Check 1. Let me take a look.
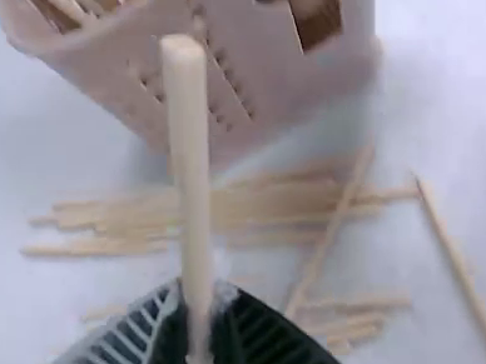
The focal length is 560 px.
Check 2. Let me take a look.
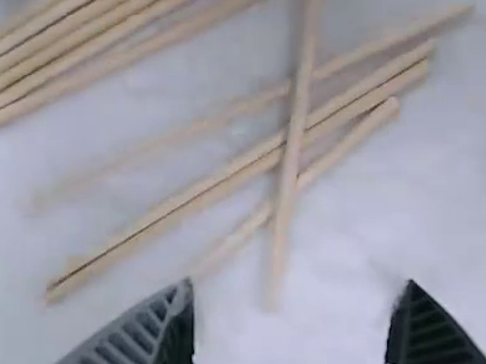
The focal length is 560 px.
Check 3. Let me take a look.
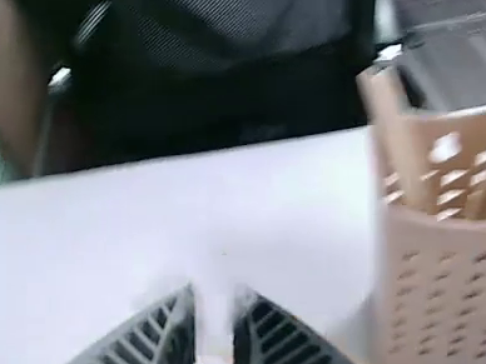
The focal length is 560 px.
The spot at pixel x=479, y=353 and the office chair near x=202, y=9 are fifty-five centimetres apart.
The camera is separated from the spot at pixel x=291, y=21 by seventy-five centimetres.
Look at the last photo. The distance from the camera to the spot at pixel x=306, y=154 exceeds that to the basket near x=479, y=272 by twenty-four centimetres.
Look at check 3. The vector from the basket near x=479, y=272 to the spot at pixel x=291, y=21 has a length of fifty-four centimetres.
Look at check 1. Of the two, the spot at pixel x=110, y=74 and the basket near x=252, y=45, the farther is the basket near x=252, y=45.
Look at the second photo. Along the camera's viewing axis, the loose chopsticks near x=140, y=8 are twenty-three centimetres out.
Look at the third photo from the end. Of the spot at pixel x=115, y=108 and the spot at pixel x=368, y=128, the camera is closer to the spot at pixel x=115, y=108.
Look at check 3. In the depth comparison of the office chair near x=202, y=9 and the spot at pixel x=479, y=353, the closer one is the spot at pixel x=479, y=353.
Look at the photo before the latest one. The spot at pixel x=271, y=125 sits twenty-three centimetres from the camera.
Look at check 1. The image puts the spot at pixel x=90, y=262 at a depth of thirty-five centimetres.
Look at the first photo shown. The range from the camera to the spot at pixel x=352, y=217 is thirty-two centimetres.
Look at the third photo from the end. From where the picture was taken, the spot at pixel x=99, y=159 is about thirty-seven centimetres away.
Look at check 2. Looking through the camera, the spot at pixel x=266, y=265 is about twenty-four centimetres away.
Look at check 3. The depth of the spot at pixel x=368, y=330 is thirty-eight centimetres.
